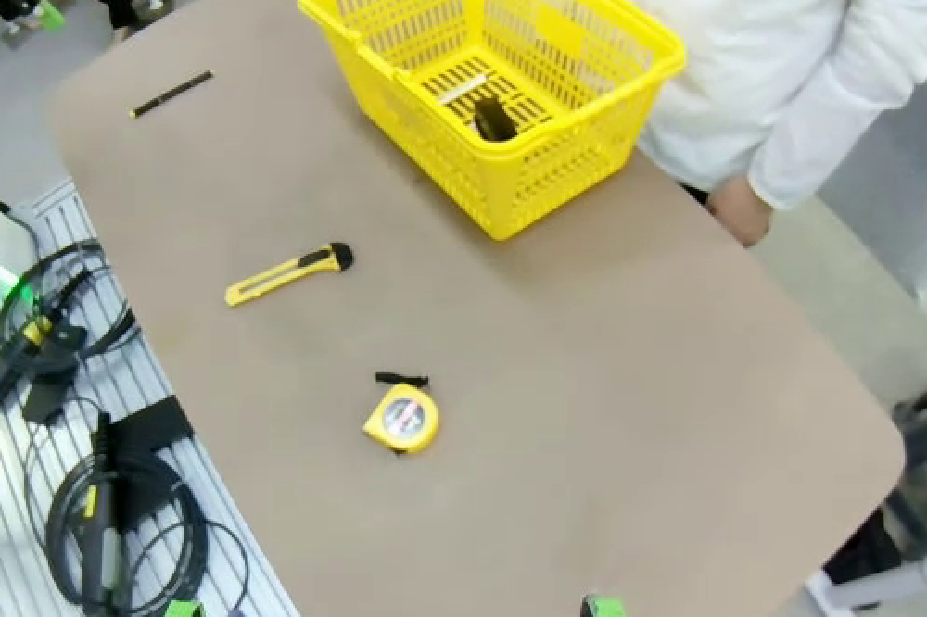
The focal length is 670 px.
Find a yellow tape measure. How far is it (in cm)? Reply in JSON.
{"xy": [406, 421], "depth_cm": 61.6}
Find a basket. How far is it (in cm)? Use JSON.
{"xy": [434, 32], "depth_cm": 75.4}
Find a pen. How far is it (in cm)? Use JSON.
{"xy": [154, 102], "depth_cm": 86.2}
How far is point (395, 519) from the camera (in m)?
0.607
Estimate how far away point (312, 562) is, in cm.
60.3
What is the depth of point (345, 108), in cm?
80.1
